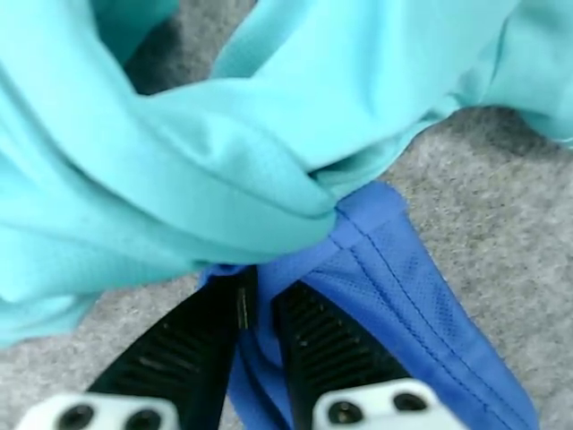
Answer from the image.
Input: So how far away from us is pixel (485, 379) in this picture in centimetres?
Output: About 13.0 cm from the camera.
Input: Say which is more distant from the camera: pixel (424, 158) or pixel (564, 365).
Output: Pixel (564, 365).
Input: Pixel (29, 380) or pixel (497, 126), which one's closer?
Output: Going with pixel (497, 126).
Input: Verify: pixel (363, 58) has smaller depth from the camera than pixel (568, 336).
Output: yes
Input: Distance of pixel (363, 58) relative to pixel (564, 365) in centimetres?
Output: It's about 13.7 cm.
